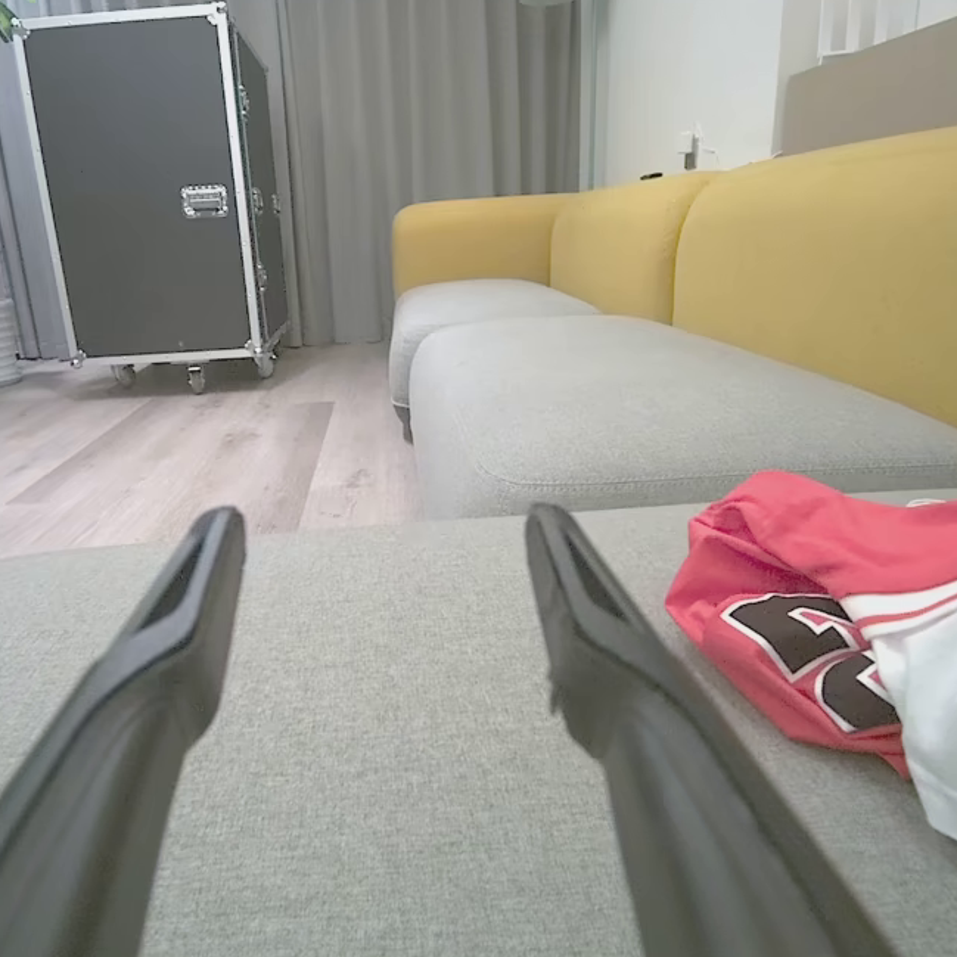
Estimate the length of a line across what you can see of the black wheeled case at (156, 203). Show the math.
True size ~ 119.0 cm
Opposite edges: (135, 11), (175, 364)
Size in the image = sqrt((175 - 135)**2 + (364 - 11)**2) = 355 px
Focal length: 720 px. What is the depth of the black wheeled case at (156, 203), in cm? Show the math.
Distance = focal length * true size / size in the image = 720 * 119.0 / 355 = 241.4 cm
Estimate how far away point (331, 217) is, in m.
3.702
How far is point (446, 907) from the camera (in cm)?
21.9
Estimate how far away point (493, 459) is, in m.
0.768
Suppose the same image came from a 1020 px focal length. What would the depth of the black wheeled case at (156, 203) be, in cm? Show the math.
Distance = focal length * true size / size in the image = 1020 * 119.0 / 355 = 341.9 cm
